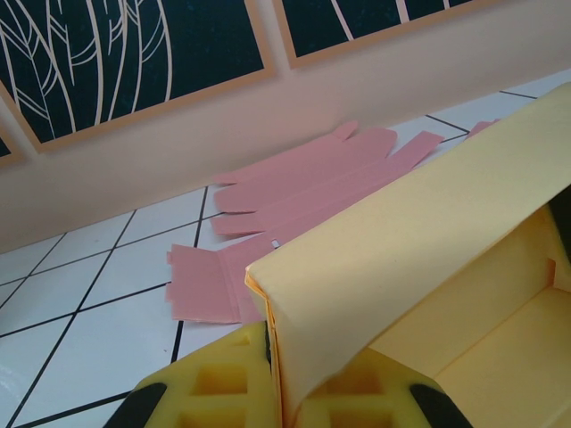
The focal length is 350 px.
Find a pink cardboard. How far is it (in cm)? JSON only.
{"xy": [286, 160], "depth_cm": 44.8}
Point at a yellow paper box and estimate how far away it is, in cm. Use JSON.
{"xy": [441, 274], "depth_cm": 7.3}
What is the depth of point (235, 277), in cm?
26.1
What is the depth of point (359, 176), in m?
0.35
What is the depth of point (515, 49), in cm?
46.8
